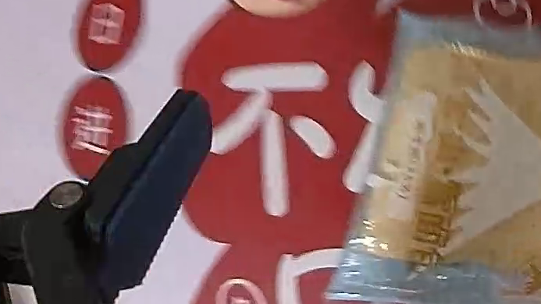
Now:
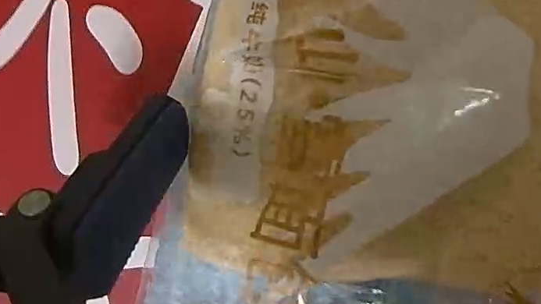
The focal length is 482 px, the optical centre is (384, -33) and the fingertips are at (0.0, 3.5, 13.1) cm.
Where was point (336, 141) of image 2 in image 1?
[455, 192]
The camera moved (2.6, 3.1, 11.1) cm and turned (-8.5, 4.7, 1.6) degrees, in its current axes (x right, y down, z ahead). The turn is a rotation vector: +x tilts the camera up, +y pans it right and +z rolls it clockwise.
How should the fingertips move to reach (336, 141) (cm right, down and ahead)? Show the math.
Match in image 1: (455, 192)
Lens distortion: too large to triangulate
Estimated depth ≈ 9.4 cm
Right of the camera ≈ -1.0 cm
Down from the camera ≈ 3.6 cm
From the fingertips = (right, down, depth) - fingertips = (-1.0, 3.6, 9.4) - (0.0, 3.5, 13.1) = (-1.0, 0.1, -3.7) cm
Between the fingers? maybe
